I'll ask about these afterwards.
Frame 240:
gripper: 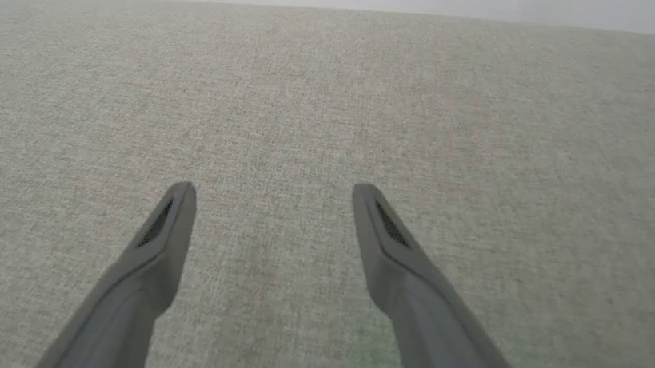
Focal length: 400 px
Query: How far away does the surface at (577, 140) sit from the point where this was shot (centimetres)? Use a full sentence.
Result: The surface at (577, 140) lies at roughly 18.3 cm from the camera.
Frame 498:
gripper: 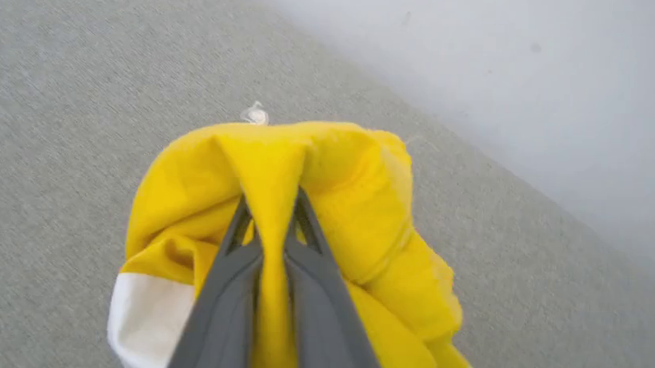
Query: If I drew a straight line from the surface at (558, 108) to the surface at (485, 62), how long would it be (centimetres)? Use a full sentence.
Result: The distance from the surface at (558, 108) to the surface at (485, 62) is 8.7 cm.
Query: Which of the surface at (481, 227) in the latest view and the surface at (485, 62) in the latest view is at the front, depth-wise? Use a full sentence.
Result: Weighing the surface at (481, 227) in the latest view against the surface at (485, 62) in the latest view for camera distance, the nearer is the surface at (481, 227) in the latest view.
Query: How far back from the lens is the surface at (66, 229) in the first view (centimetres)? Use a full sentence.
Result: From the lens, the surface at (66, 229) in the first view is about 12.4 cm away.
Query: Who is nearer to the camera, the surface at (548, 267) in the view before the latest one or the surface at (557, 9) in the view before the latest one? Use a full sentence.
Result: Of the two, the surface at (548, 267) in the view before the latest one and the surface at (557, 9) in the view before the latest one, the one nearest the camera is the surface at (548, 267) in the view before the latest one.
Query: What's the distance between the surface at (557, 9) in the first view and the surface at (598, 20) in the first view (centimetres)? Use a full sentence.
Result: The direct distance between the surface at (557, 9) in the first view and the surface at (598, 20) in the first view works out to 4.8 cm.
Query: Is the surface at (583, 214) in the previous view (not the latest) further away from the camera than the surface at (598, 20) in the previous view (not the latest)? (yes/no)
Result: no
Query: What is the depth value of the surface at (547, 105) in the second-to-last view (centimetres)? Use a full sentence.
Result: Along the camera's viewing axis, the surface at (547, 105) in the second-to-last view is 20.3 cm out.
